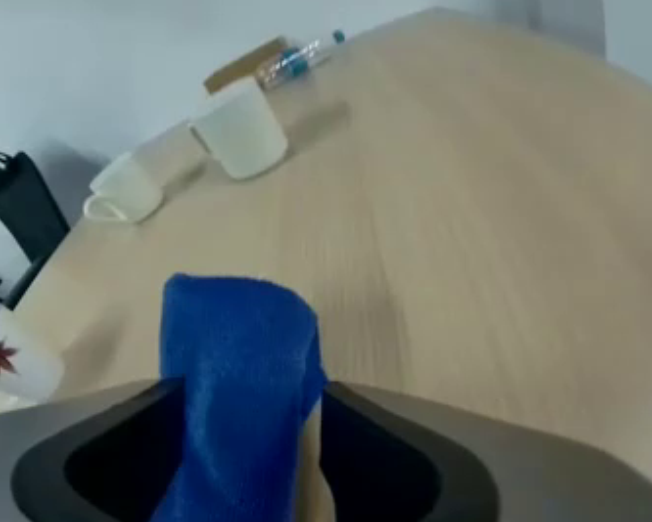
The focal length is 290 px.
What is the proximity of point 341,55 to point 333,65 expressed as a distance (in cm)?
5.8

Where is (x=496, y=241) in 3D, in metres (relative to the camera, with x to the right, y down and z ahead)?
(0.100, -0.010, 0.167)

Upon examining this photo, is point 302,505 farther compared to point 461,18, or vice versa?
point 461,18

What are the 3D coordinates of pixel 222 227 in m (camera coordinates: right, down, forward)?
(-0.105, -0.034, 0.286)

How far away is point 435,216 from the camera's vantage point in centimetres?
19.6

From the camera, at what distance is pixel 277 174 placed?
1.027 feet

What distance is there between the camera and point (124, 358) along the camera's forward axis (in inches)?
8.34

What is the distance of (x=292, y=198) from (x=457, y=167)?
0.468 feet

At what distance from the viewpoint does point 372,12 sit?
23.83 inches

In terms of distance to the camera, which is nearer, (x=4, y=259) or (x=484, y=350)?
(x=484, y=350)

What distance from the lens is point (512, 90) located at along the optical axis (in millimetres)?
255

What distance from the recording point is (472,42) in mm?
365

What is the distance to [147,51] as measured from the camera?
0.61 metres

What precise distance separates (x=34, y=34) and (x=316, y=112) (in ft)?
3.27

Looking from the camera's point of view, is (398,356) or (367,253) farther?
(367,253)

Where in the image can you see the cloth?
(226,423)

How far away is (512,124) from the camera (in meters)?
0.23

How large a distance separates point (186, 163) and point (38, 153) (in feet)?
3.14
